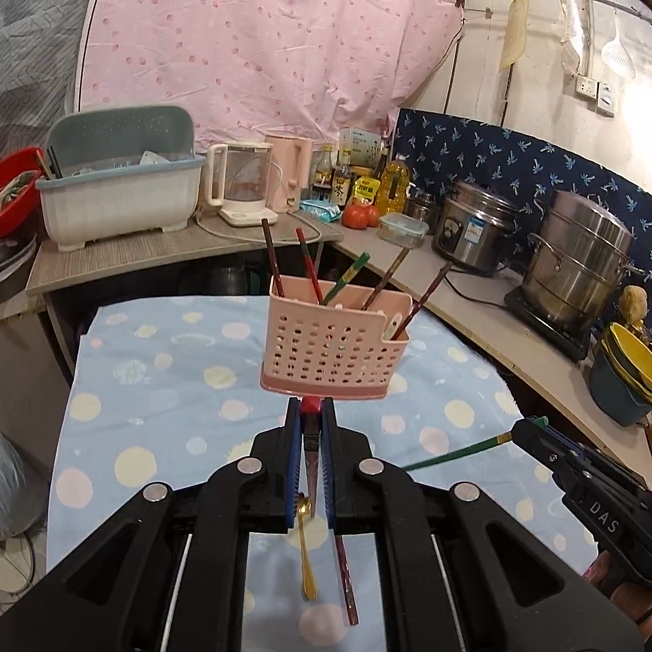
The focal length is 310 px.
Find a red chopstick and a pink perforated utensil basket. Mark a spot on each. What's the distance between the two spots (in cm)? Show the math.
Red chopstick: pixel (300, 234), depth ≈ 37.1 cm
Pink perforated utensil basket: pixel (333, 351), depth ≈ 38.3 cm
Offset in the image plane ≈ 15.1 cm
Depth offset = 38.3 - 37.1 = 1.2 cm
Straight-line distance = sqrt(offset in the image plane^2 + depth offset^2) = sqrt(15.1^2 + 1.2^2) = 15.1 cm
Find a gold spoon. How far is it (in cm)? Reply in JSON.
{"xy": [308, 583], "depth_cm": 21.5}
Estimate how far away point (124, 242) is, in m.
0.596
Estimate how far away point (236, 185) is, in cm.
75.2
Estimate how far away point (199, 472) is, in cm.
29.7
